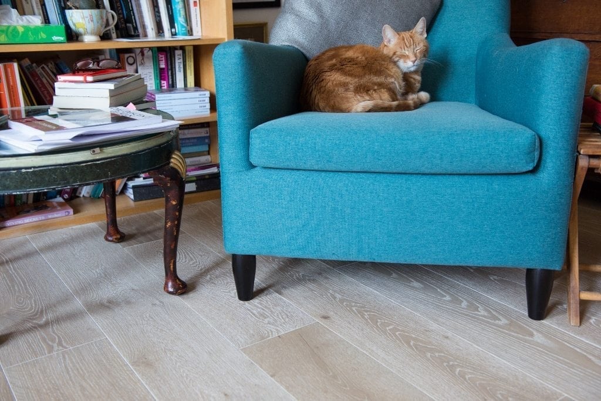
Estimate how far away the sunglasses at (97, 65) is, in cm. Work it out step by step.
Opposite edges: (73, 66), (120, 64)
True size ≈ 13.4 cm
Size in pixels = √((120 − 73)² + (66 − 64)²) = 47 px
Focal length ≈ 580 px
Distance from the camera = focal length × true size / size in pixels = 580 × 13.4 / 47 = 165.4 cm
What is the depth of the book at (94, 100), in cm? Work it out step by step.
Opposite edges: (52, 106), (146, 94)
True size ≈ 25.3 cm
Size in pixels = √((146 − 52)² + (106 − 94)²) = 95 px
Distance from the camera = focal length × true size / size in pixels = 580 × 25.3 / 95 = 154.5 cm
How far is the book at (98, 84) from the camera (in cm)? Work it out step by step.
Opposite edges: (54, 87), (141, 78)
True size ≈ 23.4 cm
Size in pixels = √((141 − 54)² + (87 − 78)²) = 87 px
Distance from the camera = focal length × true size / size in pixels = 580 × 23.4 / 87 = 156.0 cm
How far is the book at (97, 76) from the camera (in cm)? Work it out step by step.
Opposite edges: (56, 79), (127, 73)
True size ≈ 19.4 cm
Size in pixels = √((127 − 56)² + (79 − 73)²) = 71 px
Distance from the camera = focal length × true size / size in pixels = 580 × 19.4 / 71 = 158.5 cm
